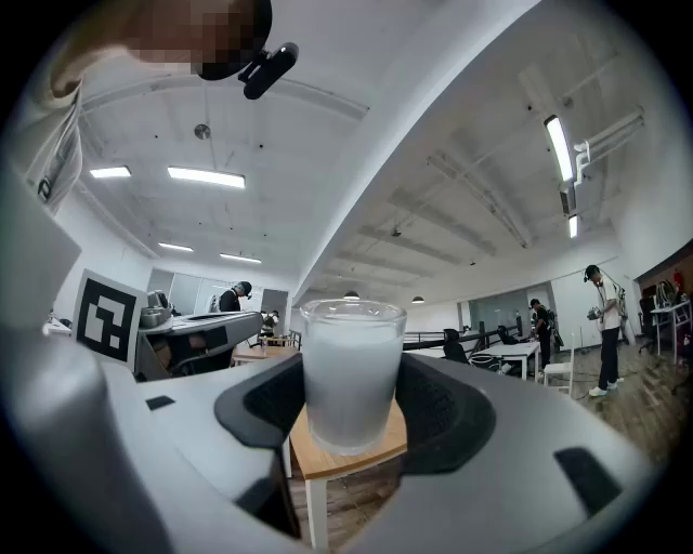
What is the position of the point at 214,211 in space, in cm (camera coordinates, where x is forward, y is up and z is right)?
(342.8, 171.7, -352.7)

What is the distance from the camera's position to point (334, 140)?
2.03 meters

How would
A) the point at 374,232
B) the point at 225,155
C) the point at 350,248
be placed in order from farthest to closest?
1. the point at 350,248
2. the point at 374,232
3. the point at 225,155

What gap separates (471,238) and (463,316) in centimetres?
361.8

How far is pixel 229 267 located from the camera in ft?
16.69

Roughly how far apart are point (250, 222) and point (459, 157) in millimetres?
4836

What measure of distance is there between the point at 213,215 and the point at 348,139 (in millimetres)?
4018

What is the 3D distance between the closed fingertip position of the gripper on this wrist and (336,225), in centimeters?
175.4

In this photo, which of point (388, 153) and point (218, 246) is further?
point (218, 246)

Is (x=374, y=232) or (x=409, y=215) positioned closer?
(x=409, y=215)

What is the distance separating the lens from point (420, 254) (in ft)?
18.49

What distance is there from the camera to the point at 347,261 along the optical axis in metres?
6.07

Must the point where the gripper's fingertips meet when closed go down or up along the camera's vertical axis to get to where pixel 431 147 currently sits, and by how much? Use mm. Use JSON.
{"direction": "up", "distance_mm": 830}

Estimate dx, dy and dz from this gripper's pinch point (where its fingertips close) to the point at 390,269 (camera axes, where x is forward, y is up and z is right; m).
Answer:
(6.474, 0.338, 1.663)

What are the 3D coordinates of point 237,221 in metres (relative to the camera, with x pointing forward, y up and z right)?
(3.910, 1.543, -3.097)

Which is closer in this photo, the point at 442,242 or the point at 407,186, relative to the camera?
the point at 407,186

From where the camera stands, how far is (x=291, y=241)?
499.3 centimetres

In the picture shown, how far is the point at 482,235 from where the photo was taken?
3.96 metres

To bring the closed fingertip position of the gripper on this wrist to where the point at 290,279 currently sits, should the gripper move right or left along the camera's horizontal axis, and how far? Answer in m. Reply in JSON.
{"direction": "left", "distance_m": 2.198}

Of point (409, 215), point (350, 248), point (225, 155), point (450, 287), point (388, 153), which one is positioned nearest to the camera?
point (388, 153)

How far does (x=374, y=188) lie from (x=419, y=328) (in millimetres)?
8126

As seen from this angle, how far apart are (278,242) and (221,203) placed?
6.968ft

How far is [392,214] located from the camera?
12.290 feet

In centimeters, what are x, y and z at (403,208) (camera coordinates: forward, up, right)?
(314.3, 141.2, 110.0)

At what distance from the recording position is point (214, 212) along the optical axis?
346.4 cm

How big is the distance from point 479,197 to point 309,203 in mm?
3466

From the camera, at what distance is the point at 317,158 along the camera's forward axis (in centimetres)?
235.2
